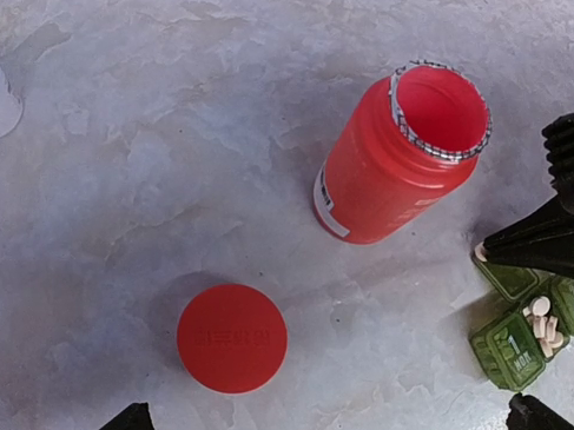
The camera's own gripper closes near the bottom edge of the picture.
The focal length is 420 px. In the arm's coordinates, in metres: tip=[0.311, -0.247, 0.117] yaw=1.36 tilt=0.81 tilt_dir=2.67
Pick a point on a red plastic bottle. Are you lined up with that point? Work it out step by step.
Red plastic bottle: at (413, 139)
Spot straight below the gripper: (273, 391)
Error right in the image ≈ 0.032 m
Error up in the image ≈ 0.086 m
Image right, in the arm's axes = (cos(yaw), sin(yaw)) = (cos(1.36), sin(1.36)) = (0.209, 0.978)
Image up, in the arm's axes = (-sin(yaw), cos(yaw)) = (-0.978, 0.209)
Move = error right · image right + error up · image up = 0.032 · (0.209, 0.978) + 0.086 · (-0.978, 0.209) = (-0.077, 0.049) m
New position = tip + move = (0.311, -0.247) + (-0.077, 0.049) = (0.234, -0.198) m
Length of the move = √((-0.077)² + 0.049²) = 0.091 m
Lined up (within 0.02 m)? 0.091 ≥ 0.02, so no
